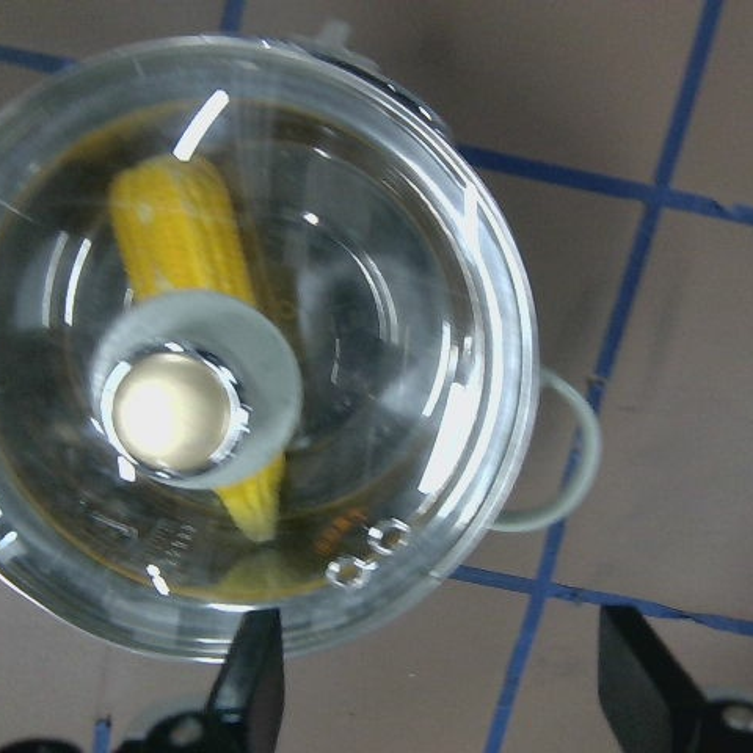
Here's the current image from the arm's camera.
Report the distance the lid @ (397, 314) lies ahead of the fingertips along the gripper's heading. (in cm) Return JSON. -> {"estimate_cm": 20.4}
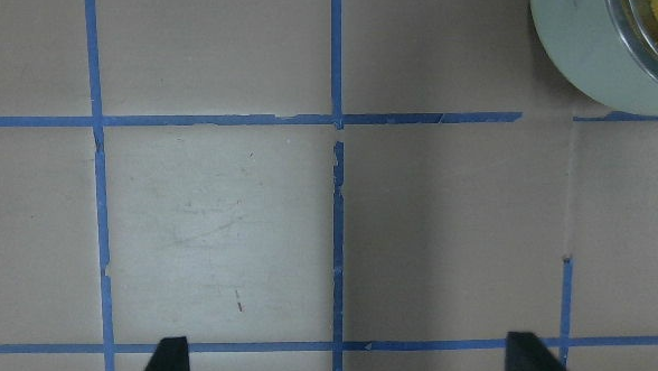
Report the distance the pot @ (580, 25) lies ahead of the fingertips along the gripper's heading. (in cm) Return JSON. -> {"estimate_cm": 29.2}
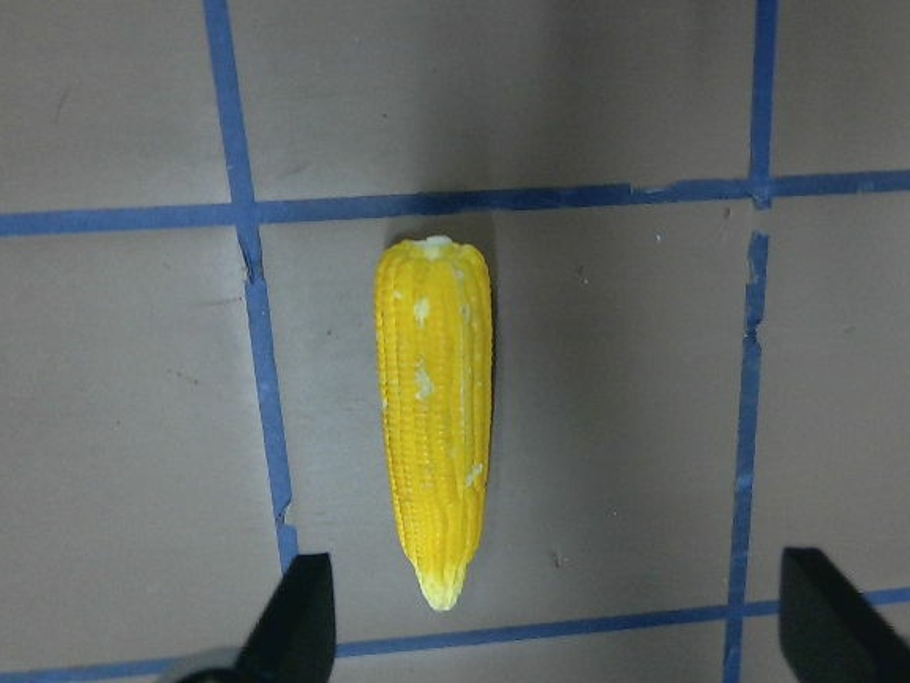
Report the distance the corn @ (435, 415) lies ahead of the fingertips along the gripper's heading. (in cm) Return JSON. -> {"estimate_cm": 15.8}
